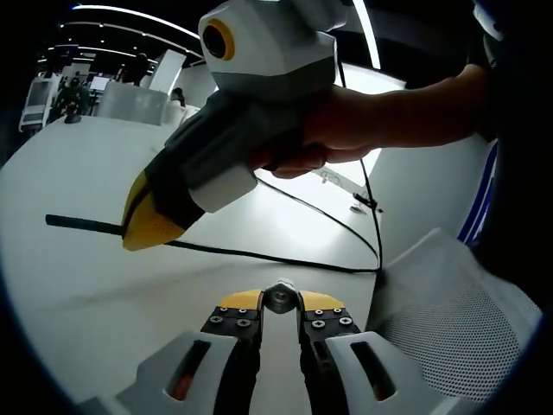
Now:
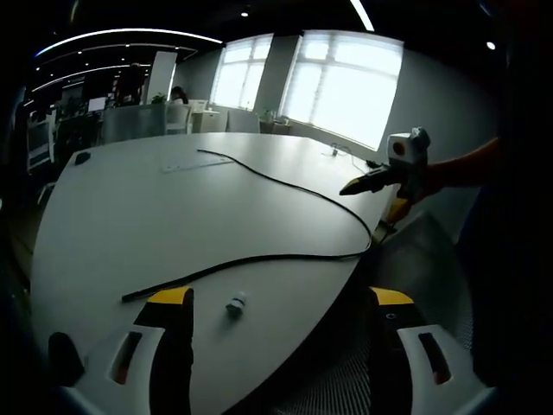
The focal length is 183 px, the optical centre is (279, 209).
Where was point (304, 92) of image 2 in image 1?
hidden
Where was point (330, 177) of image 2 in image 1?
[326, 199]
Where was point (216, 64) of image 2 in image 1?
hidden
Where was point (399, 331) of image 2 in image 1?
on the gripper
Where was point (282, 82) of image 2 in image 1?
hidden
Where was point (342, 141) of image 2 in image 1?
[333, 172]
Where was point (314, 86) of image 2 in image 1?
hidden
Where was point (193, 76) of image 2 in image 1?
[195, 84]
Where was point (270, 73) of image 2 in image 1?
hidden
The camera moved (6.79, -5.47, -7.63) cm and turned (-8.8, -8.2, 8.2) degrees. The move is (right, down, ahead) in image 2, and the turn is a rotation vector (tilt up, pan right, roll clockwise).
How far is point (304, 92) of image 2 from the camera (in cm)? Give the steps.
Same point in image 1: hidden, so can't triangulate
Depth ≈ 267.6 cm
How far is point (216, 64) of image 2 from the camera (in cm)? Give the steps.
Same point in image 1: hidden, so can't triangulate
Depth ≈ 380.8 cm
